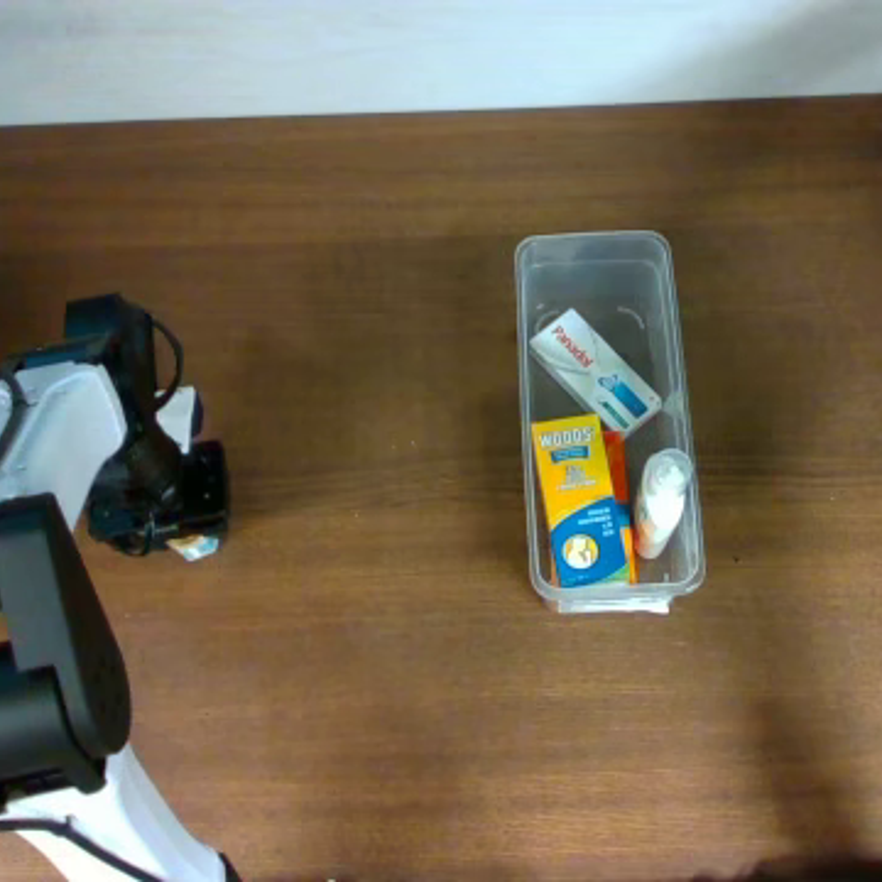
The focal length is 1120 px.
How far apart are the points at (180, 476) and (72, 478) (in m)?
0.228
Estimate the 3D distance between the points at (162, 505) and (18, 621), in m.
0.331
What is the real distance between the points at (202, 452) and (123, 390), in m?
0.172
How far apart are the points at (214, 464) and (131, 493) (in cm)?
7.5
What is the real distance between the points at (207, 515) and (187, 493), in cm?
2.2
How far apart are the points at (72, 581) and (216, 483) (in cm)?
35.0
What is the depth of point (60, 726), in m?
0.494
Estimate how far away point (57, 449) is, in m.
0.582
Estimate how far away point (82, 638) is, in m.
0.500
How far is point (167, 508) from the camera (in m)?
0.824
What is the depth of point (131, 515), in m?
0.830
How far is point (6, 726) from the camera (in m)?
0.492
